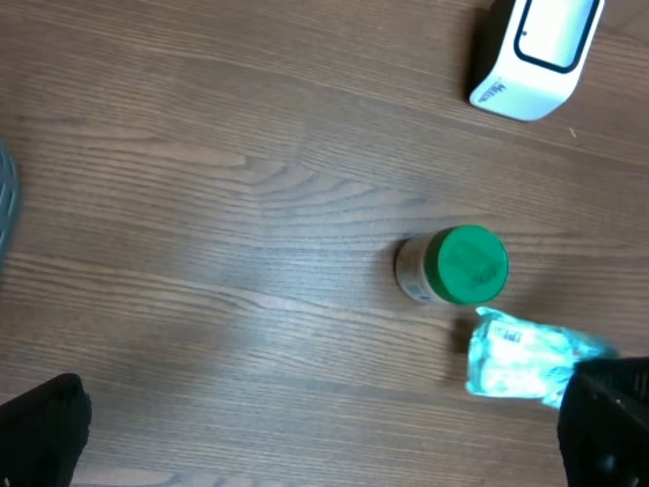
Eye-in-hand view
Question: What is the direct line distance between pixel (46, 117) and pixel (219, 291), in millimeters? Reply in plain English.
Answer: The estimated distance from pixel (219, 291) to pixel (46, 117) is 213 millimeters.

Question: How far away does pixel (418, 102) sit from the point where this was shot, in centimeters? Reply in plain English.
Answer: The distance from the camera to pixel (418, 102) is 46.1 centimeters.

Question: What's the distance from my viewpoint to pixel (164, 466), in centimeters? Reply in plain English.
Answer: Relative to the camera, pixel (164, 466) sits at a depth of 36.3 centimeters.

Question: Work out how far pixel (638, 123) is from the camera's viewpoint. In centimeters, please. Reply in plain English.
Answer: The depth of pixel (638, 123) is 53.3 centimeters.

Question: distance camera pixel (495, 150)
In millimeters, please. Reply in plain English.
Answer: Seen from the camera, pixel (495, 150) lies at a depth of 479 millimeters.

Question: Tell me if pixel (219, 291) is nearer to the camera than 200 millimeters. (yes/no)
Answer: No

